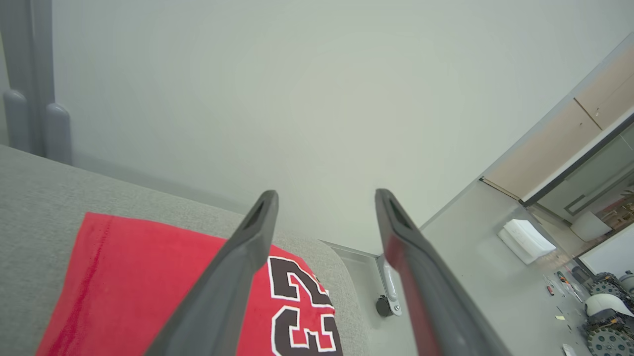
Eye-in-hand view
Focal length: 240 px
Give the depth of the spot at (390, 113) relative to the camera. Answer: 583 mm
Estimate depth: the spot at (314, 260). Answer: 333 mm
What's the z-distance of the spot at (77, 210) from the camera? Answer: 223 mm
